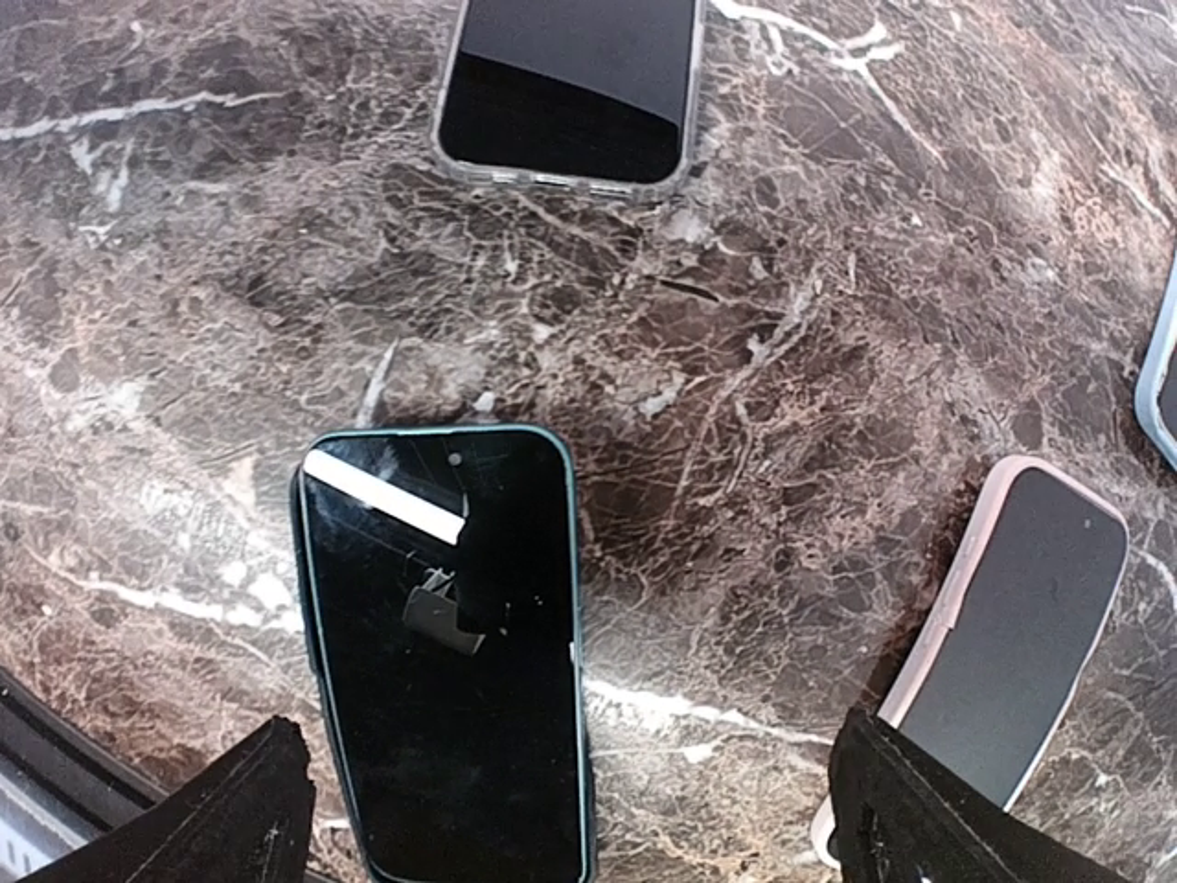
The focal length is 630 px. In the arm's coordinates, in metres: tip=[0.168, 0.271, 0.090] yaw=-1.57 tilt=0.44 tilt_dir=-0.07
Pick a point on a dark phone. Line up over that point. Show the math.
Dark phone: pixel (561, 87)
Spot straight below the gripper: (566, 647)
Offset right in the image ≈ -0.001 m
Offset up in the image ≈ 0.153 m
Image right, in the arm's axes = (cos(yaw), sin(yaw)) = (cos(-1.57), sin(-1.57)) = (0.001, -1.000)
Image up, in the arm's axes = (-sin(yaw), cos(yaw)) = (1.000, 0.001)
Move = offset right × image right + offset up × image up = -0.001 × (0.001, -1.000) + 0.153 × (1.000, 0.001) = (0.153, 0.001) m
New position = tip + move = (0.168, 0.271) + (0.153, 0.001) = (0.321, 0.272) m
Length of the move = √(0.153² + 0.001²) = 0.153 m
Lined up before moving (within 0.02 m)? 0.153 ≥ 0.02, so no
